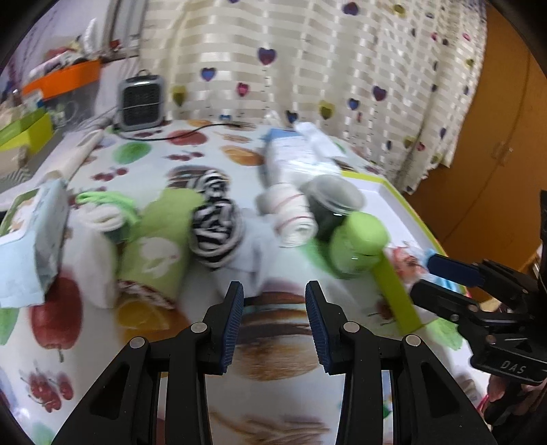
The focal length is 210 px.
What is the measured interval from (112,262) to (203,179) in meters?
0.124

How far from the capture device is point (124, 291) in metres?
0.138

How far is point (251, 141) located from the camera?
0.430 metres

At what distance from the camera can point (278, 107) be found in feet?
2.052

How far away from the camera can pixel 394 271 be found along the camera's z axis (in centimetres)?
20.5

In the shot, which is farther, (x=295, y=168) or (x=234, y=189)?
(x=234, y=189)

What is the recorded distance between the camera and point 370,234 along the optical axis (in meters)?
0.193

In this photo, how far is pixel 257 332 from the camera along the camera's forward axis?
16.3 centimetres

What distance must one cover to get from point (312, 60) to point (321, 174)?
21.05 inches

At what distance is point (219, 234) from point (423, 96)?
102.7 centimetres

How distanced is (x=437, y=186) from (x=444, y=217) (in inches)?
6.52

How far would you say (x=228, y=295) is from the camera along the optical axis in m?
0.102

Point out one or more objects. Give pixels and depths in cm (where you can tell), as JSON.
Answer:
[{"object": "wooden wardrobe", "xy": [496, 137]}, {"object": "black-and-white striped sock", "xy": [215, 232], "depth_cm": 16.0}, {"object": "green rolled towel", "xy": [159, 239], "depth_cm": 16.0}]

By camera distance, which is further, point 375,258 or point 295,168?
point 295,168

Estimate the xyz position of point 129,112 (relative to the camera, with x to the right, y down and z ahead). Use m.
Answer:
(-0.325, -0.273, 0.338)

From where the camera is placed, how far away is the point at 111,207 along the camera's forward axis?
0.138m

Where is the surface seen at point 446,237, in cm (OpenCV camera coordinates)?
(86.8, 2.1, 79.0)

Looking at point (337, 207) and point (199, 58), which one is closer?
point (337, 207)
